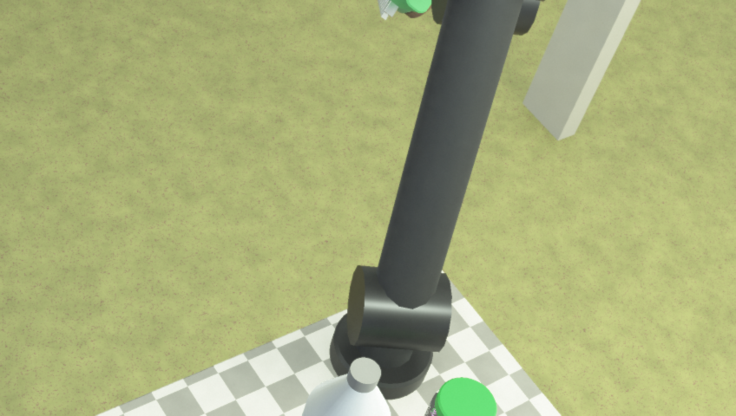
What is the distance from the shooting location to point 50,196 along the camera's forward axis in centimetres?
275.4

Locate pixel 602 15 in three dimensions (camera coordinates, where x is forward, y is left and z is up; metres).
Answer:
(3.000, -0.591, 0.486)

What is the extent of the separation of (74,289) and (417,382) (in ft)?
4.299

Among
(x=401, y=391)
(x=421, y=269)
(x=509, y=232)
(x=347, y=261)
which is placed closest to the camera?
(x=421, y=269)

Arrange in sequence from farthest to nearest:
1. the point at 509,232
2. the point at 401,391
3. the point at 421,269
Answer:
the point at 509,232, the point at 401,391, the point at 421,269

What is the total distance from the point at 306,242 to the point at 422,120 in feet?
5.157

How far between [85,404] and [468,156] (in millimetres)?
1387

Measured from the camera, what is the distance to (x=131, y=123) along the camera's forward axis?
2.966m

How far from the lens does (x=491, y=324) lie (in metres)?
2.795

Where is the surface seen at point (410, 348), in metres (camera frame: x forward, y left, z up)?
(1.442, -0.052, -0.171)

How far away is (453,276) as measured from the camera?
2.869 metres

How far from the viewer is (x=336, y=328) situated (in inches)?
59.51

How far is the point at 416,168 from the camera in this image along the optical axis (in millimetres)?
1313

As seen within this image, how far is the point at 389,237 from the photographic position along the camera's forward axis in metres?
1.381

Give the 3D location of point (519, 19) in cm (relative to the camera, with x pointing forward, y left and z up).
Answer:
(139.9, -17.8, 22.2)

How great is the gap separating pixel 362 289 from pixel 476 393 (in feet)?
0.773

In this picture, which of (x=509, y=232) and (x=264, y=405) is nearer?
(x=264, y=405)

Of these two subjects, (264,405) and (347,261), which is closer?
(264,405)

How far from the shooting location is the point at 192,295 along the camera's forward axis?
265.6 centimetres

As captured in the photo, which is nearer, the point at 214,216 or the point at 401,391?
the point at 401,391

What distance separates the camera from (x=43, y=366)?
8.046ft

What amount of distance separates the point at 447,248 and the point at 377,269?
9.3 centimetres

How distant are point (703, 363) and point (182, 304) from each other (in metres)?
1.247
